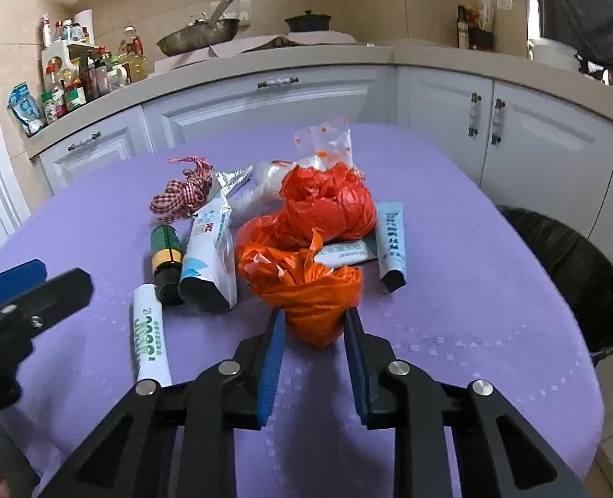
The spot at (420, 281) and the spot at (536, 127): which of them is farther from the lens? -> The spot at (536, 127).
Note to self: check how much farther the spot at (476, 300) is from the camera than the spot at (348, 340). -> Around 0.036 metres.
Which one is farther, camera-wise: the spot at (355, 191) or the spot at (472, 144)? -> The spot at (472, 144).
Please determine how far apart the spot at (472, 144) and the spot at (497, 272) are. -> Around 0.619 metres.
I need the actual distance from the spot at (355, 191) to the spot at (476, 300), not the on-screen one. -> Around 0.100 metres.
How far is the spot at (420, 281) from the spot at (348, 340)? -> Around 0.076 metres.
